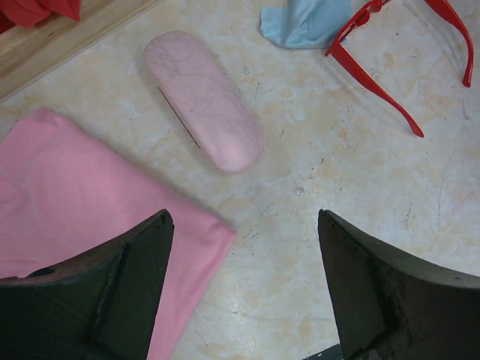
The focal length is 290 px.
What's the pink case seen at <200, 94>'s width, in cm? 6.0 centimetres
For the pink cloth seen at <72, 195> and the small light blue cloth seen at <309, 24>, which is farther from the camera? the small light blue cloth
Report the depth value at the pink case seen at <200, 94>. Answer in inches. 11.0 inches
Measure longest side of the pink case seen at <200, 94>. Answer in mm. 157 millimetres
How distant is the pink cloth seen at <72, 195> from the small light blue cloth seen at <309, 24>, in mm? 306 millimetres
